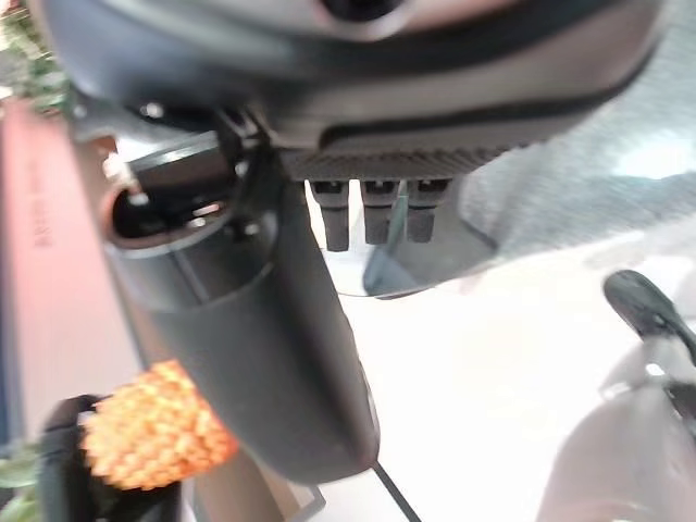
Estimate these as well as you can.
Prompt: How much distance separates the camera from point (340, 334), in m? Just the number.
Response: 0.073

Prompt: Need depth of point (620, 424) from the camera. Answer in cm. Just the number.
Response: 23.8

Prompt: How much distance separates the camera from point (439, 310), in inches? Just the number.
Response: 31.1

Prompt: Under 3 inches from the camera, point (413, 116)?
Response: yes

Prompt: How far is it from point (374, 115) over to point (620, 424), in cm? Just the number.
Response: 30.4

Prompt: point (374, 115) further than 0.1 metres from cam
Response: no

